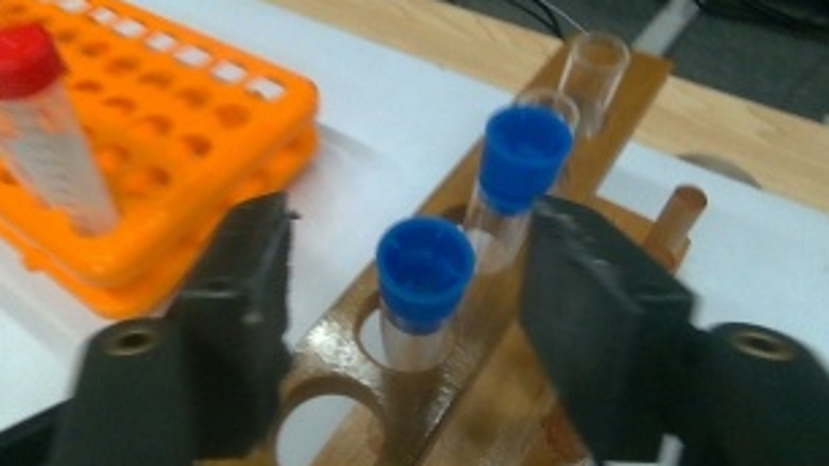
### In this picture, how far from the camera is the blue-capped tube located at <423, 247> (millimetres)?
102 millimetres.

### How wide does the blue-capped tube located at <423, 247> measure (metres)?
0.013 metres.

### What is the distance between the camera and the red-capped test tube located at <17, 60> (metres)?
0.146 metres.

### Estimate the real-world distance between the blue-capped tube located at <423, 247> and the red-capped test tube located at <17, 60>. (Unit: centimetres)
11.4 centimetres.

